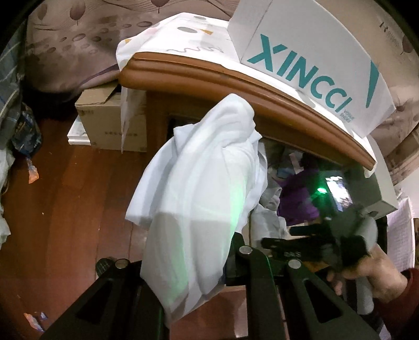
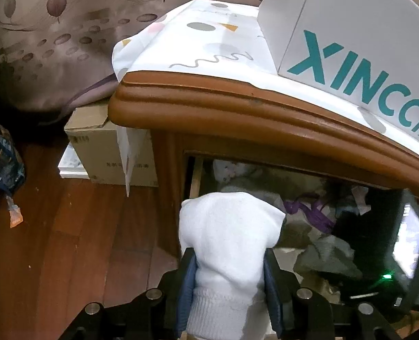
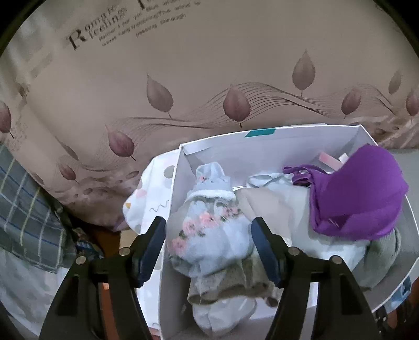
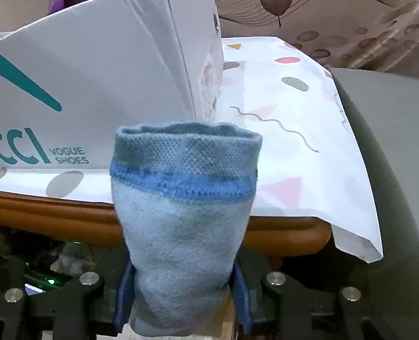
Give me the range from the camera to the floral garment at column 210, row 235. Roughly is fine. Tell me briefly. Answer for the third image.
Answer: The depth is 0.11 m.
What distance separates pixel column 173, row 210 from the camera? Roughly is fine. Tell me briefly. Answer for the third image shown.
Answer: Close to 0.16 m.
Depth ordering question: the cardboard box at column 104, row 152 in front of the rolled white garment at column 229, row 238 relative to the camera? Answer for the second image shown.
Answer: no
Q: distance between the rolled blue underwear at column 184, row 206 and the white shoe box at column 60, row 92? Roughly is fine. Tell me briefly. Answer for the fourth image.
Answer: Somewhere around 0.12 m.
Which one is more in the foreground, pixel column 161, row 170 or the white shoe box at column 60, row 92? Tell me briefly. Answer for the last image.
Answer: Pixel column 161, row 170 is nearer.
